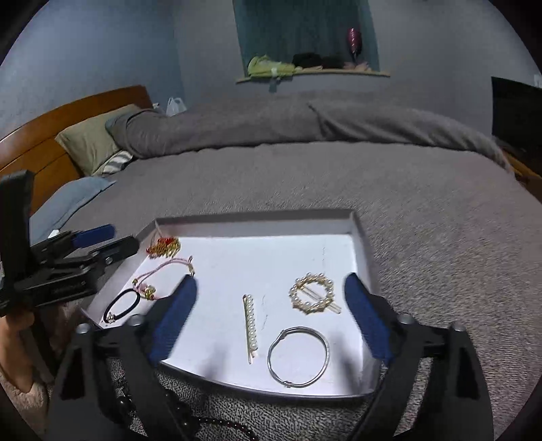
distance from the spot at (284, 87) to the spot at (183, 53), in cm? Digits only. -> 129.7
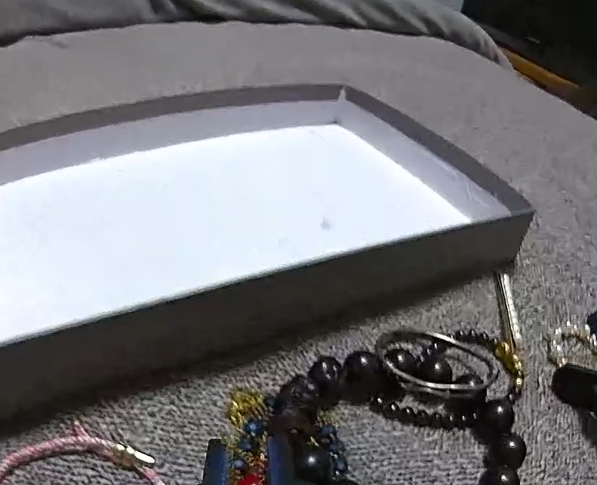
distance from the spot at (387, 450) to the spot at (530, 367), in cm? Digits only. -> 8.9
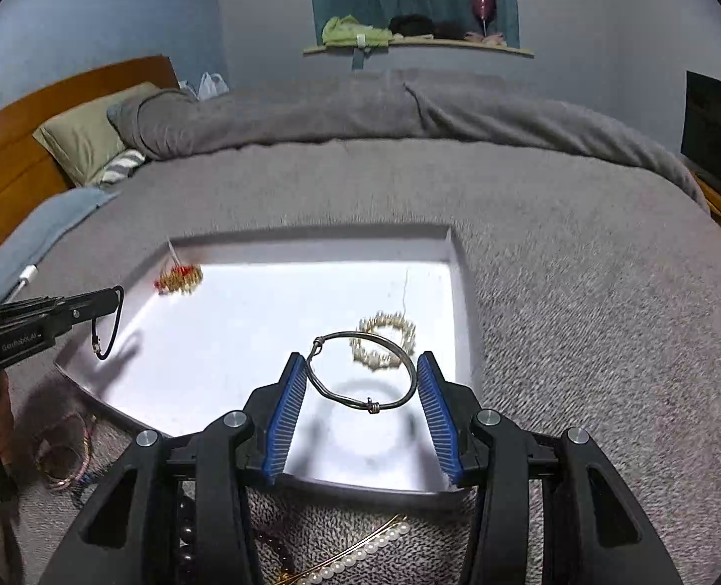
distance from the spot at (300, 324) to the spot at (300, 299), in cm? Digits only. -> 2.8
